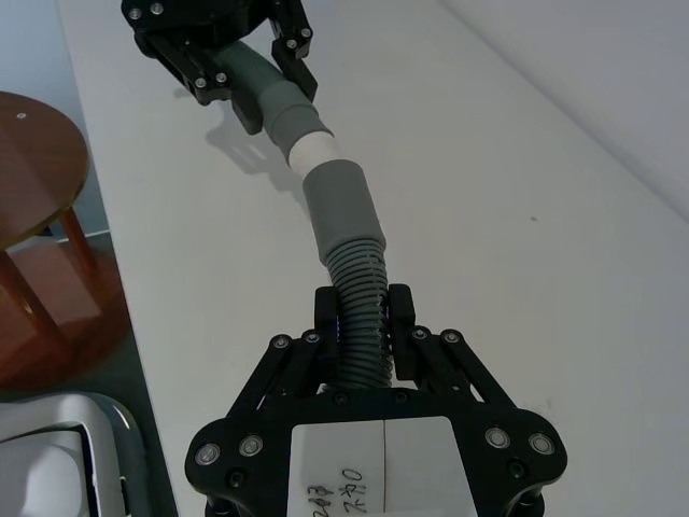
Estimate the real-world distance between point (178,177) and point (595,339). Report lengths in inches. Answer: Around 13.3 inches
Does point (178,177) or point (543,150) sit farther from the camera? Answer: Point (543,150)
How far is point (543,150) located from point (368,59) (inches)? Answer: Around 8.1 inches
